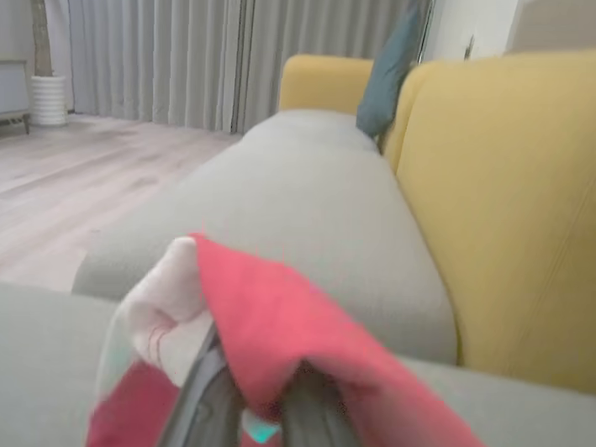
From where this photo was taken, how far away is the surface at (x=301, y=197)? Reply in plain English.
About 0.832 meters.
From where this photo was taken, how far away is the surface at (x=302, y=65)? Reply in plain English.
The camera is 2.724 meters from the surface at (x=302, y=65).
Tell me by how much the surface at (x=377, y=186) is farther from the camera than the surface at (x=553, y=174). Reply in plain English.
It's 0.611 meters deeper.
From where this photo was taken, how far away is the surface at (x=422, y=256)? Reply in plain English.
About 0.717 meters from the camera.
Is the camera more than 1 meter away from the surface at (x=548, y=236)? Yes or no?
no
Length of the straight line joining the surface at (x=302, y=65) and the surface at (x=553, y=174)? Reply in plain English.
Just about 2.463 meters.
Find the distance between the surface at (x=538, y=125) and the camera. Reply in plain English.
Roughly 0.525 meters from the viewpoint.
